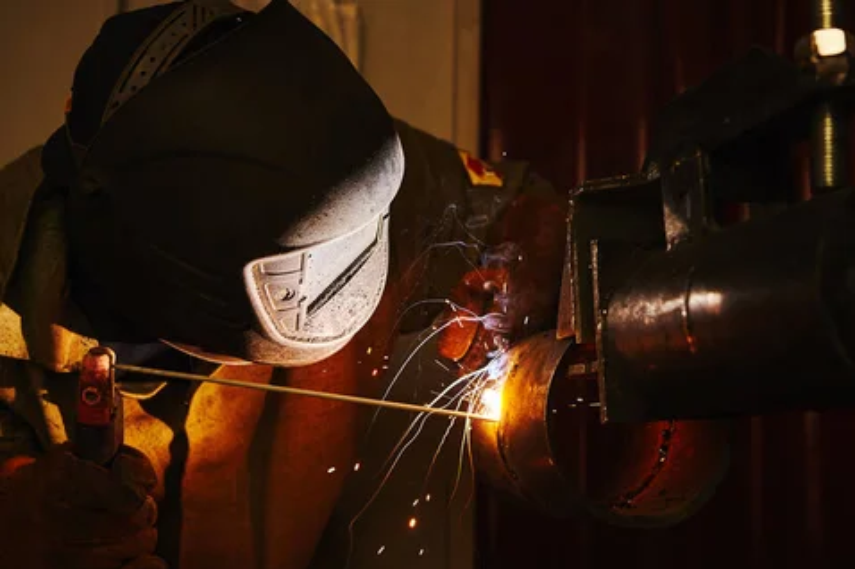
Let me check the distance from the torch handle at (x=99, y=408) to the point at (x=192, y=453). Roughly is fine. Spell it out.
Sixteen centimetres
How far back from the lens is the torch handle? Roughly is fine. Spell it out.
One hundred thirty centimetres
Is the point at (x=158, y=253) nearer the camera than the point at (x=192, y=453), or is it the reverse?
The point at (x=158, y=253)
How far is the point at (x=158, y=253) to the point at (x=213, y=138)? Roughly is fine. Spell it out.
Eleven centimetres
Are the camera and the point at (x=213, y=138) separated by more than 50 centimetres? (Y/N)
Y
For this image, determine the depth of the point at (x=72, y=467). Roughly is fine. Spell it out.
One hundred twenty-seven centimetres
